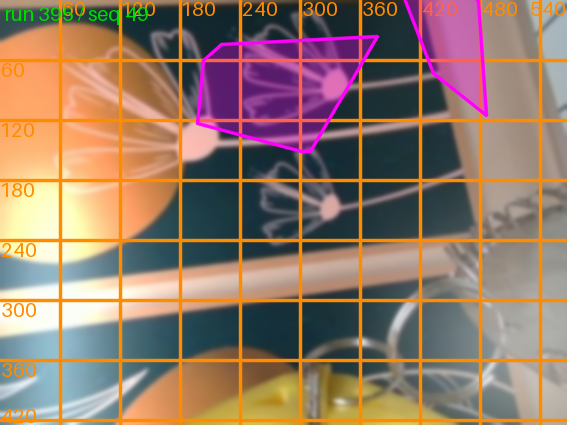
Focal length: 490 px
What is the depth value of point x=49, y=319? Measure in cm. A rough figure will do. 48 centimetres.
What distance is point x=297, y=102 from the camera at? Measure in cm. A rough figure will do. It's roughly 57 centimetres from the lens.
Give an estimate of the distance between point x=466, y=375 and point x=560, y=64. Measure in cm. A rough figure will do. Approximately 36 centimetres.
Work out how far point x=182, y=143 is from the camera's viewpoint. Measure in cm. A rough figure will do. Depth: 54 centimetres.
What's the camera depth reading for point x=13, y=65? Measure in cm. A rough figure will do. That's 54 centimetres.
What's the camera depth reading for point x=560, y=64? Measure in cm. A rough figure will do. Around 54 centimetres.
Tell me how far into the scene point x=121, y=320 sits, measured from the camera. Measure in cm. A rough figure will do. About 48 centimetres.
